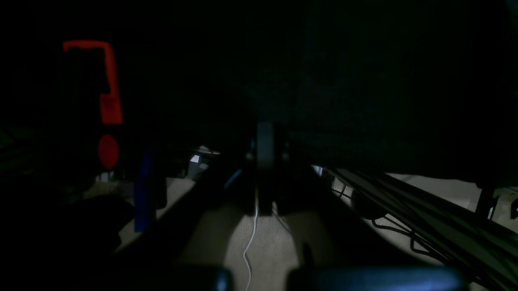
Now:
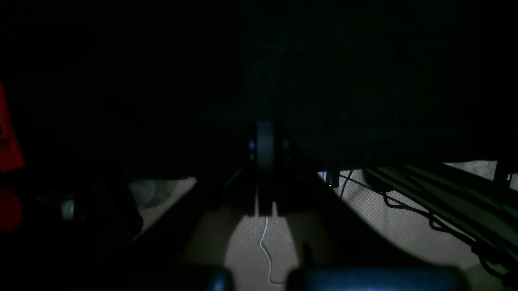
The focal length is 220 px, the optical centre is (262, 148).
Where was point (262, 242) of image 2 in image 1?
[245, 253]
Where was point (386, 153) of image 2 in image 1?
[391, 160]
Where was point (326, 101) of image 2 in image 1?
[353, 113]
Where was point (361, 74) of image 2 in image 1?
[380, 98]
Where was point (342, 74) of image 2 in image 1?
[367, 95]
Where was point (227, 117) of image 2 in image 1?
[280, 112]
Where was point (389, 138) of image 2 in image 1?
[395, 149]
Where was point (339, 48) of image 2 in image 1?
[368, 76]
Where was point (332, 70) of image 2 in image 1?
[361, 91]
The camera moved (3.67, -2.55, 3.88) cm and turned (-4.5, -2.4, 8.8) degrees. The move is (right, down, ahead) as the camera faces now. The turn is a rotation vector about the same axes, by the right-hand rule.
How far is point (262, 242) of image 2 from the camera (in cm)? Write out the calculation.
Same point in image 1: (245, 253)
Lens distortion: small
Without the rotation = (245, 253) rotated by (4.5, 2.4, -8.8) degrees = (269, 233)
Shift in y = 233 − 242 = -9 px, too small to triangulate
Depth by eye ≈ 100.6 cm
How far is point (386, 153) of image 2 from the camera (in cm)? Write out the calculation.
Same point in image 1: (391, 160)
Lens distortion: small
Without the rotation = (391, 160) rotated by (4.5, 2.4, -8.8) degrees = (403, 122)
Shift in y = 122 − 153 = -31 px
Pixels from centre = 122 − 148 = -26 px
Depth = (focal length × move down − pixels from centre × move ahead) ÷ shift = (220 × (-2.55) − (-26) × 3.88) ÷ (-31) = (-561 − (-100.88)) ÷ (-31) = -460.12 ÷ (-31) = 14.8 cm
